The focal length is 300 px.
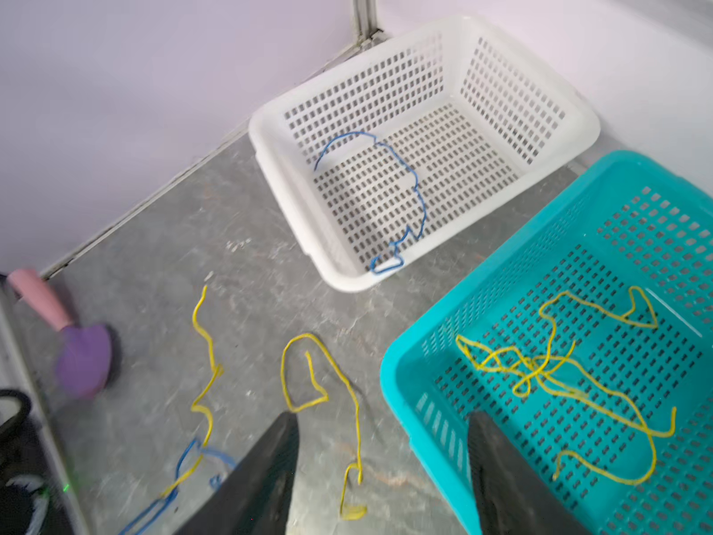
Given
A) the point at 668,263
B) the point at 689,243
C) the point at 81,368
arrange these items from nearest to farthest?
the point at 689,243 < the point at 668,263 < the point at 81,368

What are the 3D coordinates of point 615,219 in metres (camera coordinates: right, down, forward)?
(0.307, -0.053, 0.327)

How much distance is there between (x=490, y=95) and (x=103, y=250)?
0.608 metres

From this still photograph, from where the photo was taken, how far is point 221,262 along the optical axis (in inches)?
17.31

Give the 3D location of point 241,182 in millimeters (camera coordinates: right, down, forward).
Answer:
(-177, -126, 483)

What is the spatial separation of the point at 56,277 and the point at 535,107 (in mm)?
701

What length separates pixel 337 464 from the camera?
0.333 metres

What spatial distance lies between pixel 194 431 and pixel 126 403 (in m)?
0.097

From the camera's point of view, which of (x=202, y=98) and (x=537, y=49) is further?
(x=202, y=98)

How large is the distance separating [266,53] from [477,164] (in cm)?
38.6

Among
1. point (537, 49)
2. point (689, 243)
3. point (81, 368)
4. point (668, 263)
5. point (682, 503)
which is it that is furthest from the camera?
point (81, 368)

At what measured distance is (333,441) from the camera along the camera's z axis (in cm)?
34.0

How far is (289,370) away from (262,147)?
250 millimetres

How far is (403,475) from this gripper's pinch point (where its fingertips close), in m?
0.276

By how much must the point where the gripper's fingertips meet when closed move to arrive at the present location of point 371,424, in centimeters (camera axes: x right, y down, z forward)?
(1.1, 11.5, 24.4)

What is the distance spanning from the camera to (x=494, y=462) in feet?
0.223

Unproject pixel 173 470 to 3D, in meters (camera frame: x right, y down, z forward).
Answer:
(-0.200, 0.209, 0.359)

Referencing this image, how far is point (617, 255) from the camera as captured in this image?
0.343m

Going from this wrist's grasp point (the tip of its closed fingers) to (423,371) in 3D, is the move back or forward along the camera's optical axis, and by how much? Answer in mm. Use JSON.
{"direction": "forward", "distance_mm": 233}

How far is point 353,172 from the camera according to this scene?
0.452 m

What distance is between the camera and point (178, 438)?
0.369m

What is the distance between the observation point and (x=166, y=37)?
0.412 m

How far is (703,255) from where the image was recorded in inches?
10.78

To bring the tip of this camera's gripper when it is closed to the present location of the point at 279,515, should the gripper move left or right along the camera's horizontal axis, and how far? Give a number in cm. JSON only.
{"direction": "left", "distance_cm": 2.8}

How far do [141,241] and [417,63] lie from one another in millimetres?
470

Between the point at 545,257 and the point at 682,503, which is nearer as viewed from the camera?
the point at 682,503

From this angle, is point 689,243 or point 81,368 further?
point 81,368
